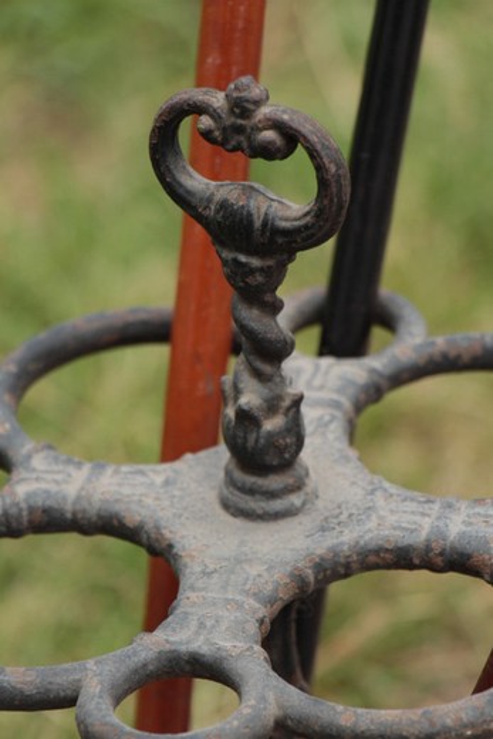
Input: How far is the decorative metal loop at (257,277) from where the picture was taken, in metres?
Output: 0.866 m
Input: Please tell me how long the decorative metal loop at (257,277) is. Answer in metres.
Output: 0.140 m
